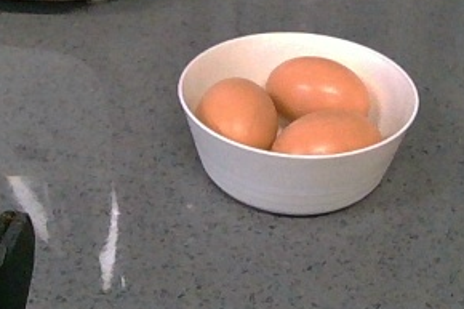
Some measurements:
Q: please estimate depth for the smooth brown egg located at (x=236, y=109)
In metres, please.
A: Approx. 0.312 metres.
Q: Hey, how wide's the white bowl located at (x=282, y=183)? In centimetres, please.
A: Approx. 10.5 centimetres.
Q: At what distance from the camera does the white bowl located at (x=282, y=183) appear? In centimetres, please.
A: Approx. 28.5 centimetres.
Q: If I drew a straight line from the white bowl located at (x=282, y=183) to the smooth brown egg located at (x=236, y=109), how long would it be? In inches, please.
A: Approx. 1.8 inches.
